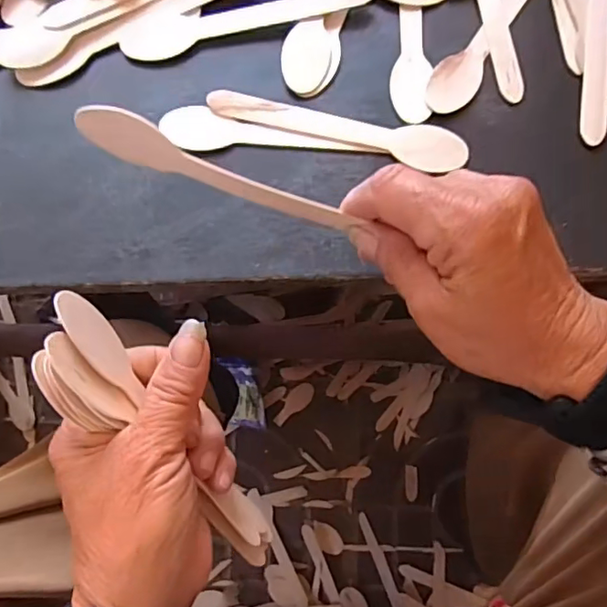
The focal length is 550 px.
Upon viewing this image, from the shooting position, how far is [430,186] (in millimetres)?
233

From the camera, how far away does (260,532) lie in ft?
0.935

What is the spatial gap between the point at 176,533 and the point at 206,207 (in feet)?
0.628

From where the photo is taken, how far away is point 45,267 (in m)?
0.325

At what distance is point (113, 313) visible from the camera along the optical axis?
0.499 metres

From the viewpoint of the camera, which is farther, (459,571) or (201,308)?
(201,308)

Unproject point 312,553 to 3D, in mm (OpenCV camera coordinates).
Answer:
(11, 312, 653)

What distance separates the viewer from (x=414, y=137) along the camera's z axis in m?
0.348

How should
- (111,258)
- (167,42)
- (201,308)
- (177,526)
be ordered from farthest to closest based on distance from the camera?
(201,308) → (167,42) → (111,258) → (177,526)

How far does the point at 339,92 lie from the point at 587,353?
219 millimetres

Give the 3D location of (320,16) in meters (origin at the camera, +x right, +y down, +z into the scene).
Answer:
(0.010, -0.172, 0.370)

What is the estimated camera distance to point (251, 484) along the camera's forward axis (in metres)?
0.687

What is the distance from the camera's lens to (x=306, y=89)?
1.178 feet

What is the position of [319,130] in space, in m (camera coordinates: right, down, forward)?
(0.009, -0.101, 0.351)

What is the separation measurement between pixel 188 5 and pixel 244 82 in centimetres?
6.2

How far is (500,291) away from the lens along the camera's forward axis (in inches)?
8.67

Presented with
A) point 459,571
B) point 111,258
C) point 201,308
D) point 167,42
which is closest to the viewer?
point 111,258

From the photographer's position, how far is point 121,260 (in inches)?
12.81

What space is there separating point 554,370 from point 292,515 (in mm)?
521

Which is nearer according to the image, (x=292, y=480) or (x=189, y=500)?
(x=189, y=500)

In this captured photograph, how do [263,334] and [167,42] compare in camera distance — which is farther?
[263,334]

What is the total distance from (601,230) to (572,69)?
0.105 meters

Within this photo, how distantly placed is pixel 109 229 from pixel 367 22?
0.674 feet
